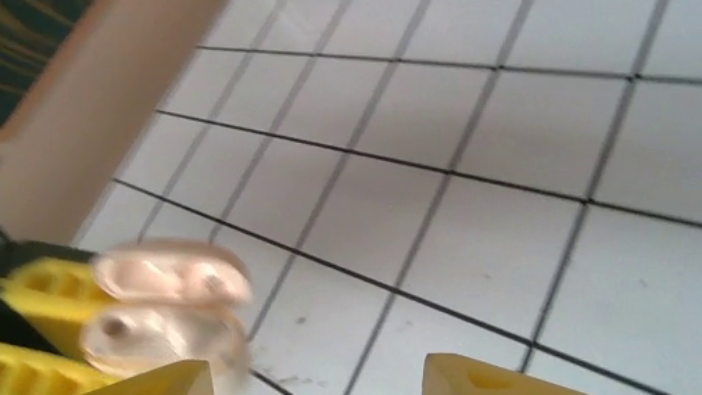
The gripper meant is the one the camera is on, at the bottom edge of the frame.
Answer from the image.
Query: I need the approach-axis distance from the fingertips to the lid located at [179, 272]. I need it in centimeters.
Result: 8.0 centimeters
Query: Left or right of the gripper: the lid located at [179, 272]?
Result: Left
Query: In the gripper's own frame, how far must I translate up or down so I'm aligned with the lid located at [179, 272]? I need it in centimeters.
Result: Down 3.4 centimeters
